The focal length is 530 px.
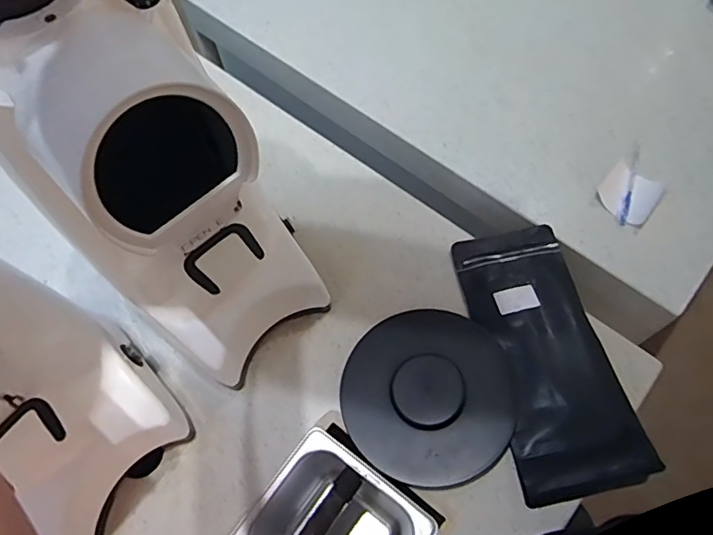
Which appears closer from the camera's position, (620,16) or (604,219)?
(604,219)

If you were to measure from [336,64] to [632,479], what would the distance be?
67.8 cm

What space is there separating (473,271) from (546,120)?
0.266 m

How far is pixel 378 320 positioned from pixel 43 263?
451mm

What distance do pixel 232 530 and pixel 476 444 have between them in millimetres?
277

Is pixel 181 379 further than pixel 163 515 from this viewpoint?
Yes

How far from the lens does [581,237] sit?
0.697m

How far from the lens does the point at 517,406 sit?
591 millimetres

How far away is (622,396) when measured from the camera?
0.578m

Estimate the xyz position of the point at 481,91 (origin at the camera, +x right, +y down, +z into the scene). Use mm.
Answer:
(185, -261, 788)

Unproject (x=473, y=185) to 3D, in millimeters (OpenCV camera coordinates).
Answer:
(161, -112, 735)

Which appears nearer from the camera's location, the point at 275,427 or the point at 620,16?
the point at 275,427

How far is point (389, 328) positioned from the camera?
2.153 ft

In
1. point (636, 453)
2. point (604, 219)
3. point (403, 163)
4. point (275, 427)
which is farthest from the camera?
point (403, 163)

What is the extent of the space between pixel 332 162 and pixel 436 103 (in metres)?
0.179

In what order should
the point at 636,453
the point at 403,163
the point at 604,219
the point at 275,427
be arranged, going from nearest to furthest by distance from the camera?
the point at 636,453
the point at 275,427
the point at 604,219
the point at 403,163

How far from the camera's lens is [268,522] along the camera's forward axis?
669mm

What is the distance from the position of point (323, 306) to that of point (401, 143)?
0.280 metres

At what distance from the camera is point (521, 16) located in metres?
0.855

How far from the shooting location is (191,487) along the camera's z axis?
591 mm

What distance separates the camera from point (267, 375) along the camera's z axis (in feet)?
2.095

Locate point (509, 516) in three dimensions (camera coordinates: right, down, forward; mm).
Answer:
(161, 262, 560)

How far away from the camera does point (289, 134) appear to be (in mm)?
784
